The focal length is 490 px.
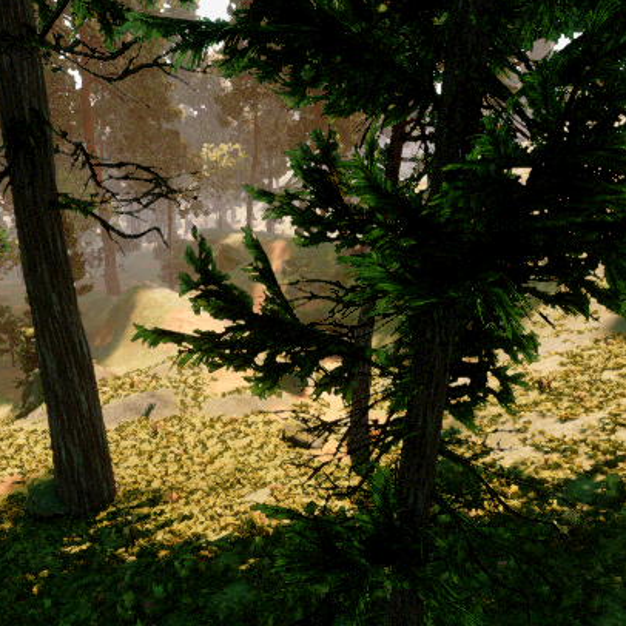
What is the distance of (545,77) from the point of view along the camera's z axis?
211 centimetres

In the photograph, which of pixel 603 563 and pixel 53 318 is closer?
pixel 603 563

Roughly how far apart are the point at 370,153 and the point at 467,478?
410 inches

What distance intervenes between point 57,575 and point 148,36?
12546mm

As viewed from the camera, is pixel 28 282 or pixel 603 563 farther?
pixel 28 282

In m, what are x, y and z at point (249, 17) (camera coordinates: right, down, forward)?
(-0.55, -2.37, 4.28)

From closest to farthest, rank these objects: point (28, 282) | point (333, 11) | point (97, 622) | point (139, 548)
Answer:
point (333, 11)
point (97, 622)
point (139, 548)
point (28, 282)

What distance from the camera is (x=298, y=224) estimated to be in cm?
538

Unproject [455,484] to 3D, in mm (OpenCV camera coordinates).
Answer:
(3751, 4661, 13256)

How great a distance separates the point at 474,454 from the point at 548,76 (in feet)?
48.4

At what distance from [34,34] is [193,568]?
1421 centimetres

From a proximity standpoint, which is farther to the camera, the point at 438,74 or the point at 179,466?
the point at 179,466

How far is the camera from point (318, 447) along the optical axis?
58.5 ft

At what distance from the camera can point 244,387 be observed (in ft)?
80.3

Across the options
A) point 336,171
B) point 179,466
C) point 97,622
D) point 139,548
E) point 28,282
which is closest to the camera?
point 336,171

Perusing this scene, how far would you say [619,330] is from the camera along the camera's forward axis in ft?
81.5

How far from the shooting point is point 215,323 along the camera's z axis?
46.3 meters

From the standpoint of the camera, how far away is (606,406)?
15.6 m

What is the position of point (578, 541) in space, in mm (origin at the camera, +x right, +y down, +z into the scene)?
(4574, 4027, 8737)

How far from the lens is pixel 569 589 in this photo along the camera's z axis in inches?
294

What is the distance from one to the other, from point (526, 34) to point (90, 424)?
15719 mm

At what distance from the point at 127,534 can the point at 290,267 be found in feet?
137

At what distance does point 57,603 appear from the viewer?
33.0ft
